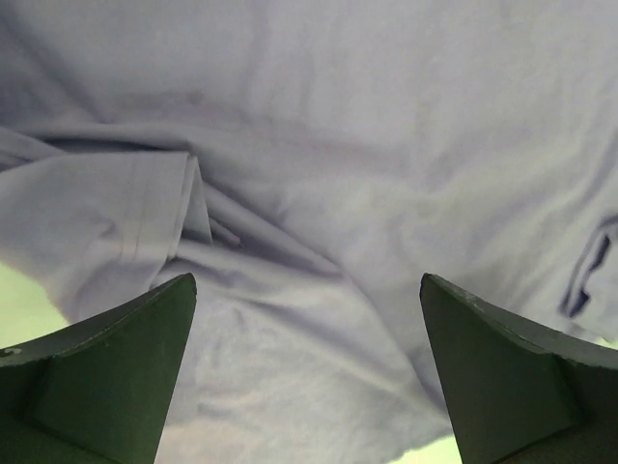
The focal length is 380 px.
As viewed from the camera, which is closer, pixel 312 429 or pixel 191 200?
pixel 191 200

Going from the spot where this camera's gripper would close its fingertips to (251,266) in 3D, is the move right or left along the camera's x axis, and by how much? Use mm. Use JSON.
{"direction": "left", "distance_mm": 30}

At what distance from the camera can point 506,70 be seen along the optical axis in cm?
22.2

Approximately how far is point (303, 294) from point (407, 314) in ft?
0.256

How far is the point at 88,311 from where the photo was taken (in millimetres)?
192

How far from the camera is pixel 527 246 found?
0.856 ft

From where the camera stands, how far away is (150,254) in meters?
0.191

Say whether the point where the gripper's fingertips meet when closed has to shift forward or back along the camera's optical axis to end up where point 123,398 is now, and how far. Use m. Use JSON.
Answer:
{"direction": "back", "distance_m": 0.058}

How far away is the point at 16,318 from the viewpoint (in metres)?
0.191

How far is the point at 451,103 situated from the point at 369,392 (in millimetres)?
203

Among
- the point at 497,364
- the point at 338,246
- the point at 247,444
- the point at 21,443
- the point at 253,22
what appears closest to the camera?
the point at 21,443

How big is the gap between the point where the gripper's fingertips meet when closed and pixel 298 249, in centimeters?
6.5

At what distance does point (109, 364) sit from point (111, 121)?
13.1 centimetres

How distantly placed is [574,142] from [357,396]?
0.752ft

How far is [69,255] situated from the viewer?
0.592ft

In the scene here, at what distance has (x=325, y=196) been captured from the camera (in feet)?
0.683

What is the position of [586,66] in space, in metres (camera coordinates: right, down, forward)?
(0.175, -0.107, 0.233)

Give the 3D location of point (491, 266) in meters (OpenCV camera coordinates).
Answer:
(0.125, 0.020, 0.257)

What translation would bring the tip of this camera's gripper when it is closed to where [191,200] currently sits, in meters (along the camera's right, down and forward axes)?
(-0.056, -0.035, 0.037)

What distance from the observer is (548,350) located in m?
0.073

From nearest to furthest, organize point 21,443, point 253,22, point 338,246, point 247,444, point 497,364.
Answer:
point 21,443
point 497,364
point 253,22
point 338,246
point 247,444

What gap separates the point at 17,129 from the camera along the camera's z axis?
165mm

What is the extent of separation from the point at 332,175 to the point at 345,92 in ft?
0.145

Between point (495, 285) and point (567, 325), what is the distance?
9.5cm

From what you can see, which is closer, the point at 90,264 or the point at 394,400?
the point at 90,264

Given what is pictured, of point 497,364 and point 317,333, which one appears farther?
point 317,333

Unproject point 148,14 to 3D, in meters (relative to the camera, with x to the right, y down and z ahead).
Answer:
(-0.070, -0.098, 0.165)
